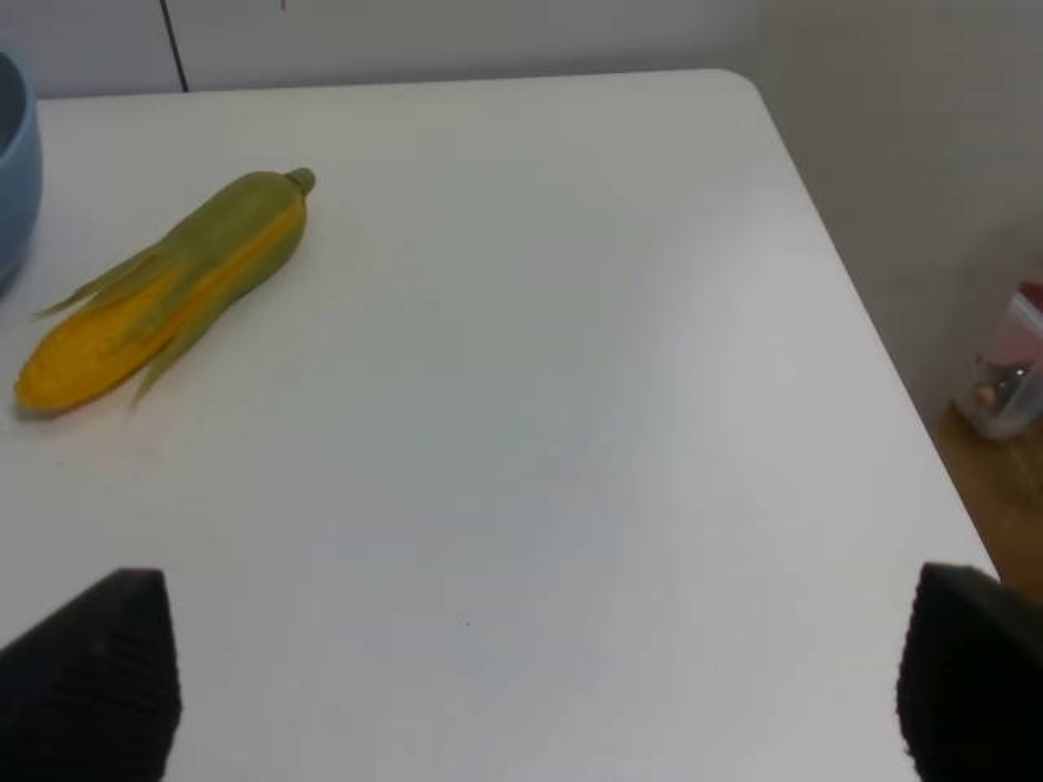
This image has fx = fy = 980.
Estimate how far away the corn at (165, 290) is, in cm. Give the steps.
Actual span ~ 5.2 cm
Opposite edges: (139, 252), (197, 338)
Apparent span = sqrt((197 - 139)**2 + (338 - 252)**2) = 104 px
Depth = focal length * actual span / apparent span = 980 * 5.2 / 104 = 49.0 cm
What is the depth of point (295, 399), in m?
0.49
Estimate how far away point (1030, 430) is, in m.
1.16
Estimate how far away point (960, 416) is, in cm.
122.3
